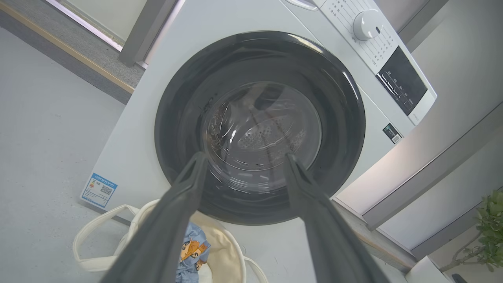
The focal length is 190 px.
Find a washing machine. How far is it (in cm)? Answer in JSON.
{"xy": [280, 77], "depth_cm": 40.8}
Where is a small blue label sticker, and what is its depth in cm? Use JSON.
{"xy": [100, 189], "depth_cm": 50.9}
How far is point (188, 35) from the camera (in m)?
0.363
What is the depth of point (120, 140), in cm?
45.1
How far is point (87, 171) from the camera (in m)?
0.625
